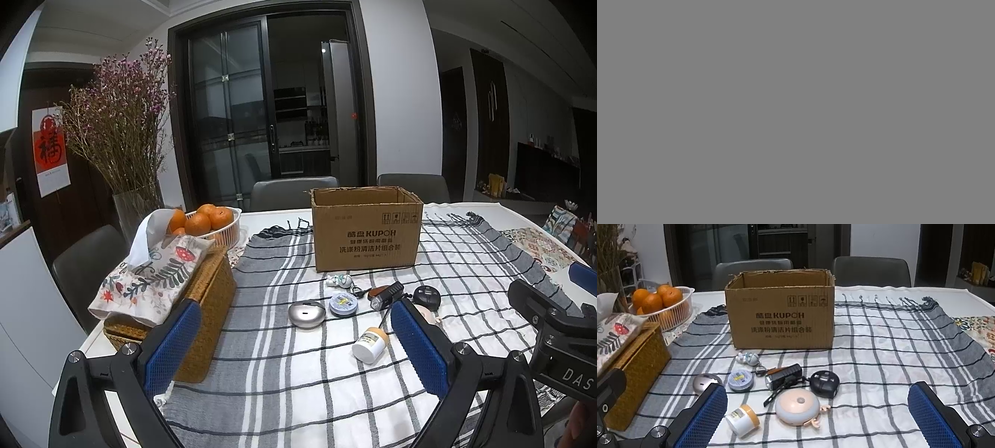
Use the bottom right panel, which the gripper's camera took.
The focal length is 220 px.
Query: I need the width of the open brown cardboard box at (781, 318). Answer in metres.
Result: Around 0.230 metres, I'd say.
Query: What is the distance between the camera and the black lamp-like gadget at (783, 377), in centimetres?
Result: It's 38.6 centimetres away.
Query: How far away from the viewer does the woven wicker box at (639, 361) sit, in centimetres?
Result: 32.8 centimetres, roughly.
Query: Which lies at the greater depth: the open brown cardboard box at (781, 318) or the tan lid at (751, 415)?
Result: The open brown cardboard box is deeper.
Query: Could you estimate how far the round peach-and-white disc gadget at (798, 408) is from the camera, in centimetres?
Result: I'd say 31.3 centimetres.
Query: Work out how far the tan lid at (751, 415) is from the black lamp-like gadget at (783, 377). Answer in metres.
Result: 0.108 metres
